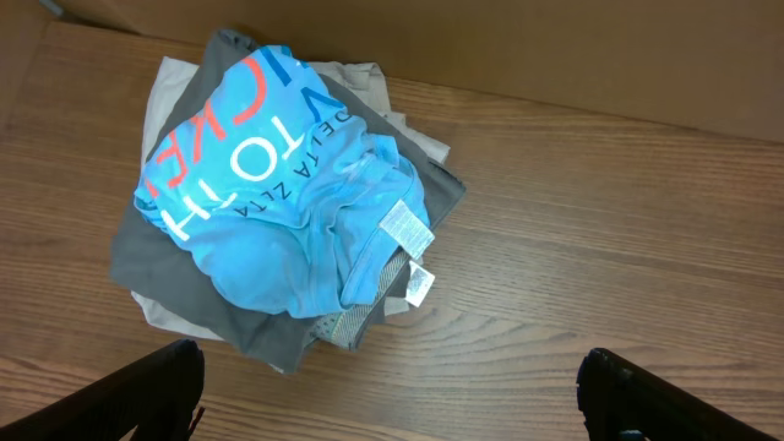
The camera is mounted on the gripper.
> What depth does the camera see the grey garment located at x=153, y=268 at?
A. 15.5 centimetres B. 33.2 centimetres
B.
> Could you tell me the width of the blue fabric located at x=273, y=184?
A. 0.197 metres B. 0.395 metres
A.
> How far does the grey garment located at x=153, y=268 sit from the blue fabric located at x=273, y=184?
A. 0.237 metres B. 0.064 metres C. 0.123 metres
C.
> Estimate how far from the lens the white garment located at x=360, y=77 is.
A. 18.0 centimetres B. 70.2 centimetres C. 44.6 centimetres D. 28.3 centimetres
C.
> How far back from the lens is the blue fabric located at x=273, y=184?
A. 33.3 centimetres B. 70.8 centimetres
A.
